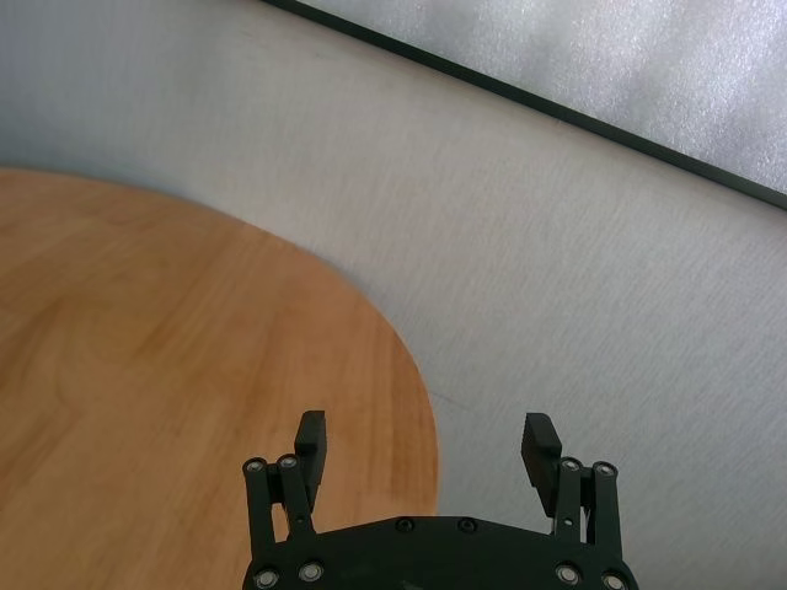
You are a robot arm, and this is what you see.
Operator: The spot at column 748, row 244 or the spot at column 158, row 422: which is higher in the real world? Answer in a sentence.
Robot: The spot at column 748, row 244 is higher.
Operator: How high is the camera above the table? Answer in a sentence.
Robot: It's 25.3 cm up.
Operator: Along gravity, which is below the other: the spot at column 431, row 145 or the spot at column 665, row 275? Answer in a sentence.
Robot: The spot at column 665, row 275 is lower.
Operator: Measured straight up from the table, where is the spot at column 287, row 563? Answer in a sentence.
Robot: It's 15.2 cm up.
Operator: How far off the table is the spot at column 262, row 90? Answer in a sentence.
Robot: Its height is 15.6 cm.
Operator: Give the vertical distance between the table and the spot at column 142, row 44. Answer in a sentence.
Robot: It's 15.4 cm up.
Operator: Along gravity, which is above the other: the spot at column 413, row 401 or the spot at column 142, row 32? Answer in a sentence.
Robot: It's the spot at column 142, row 32.
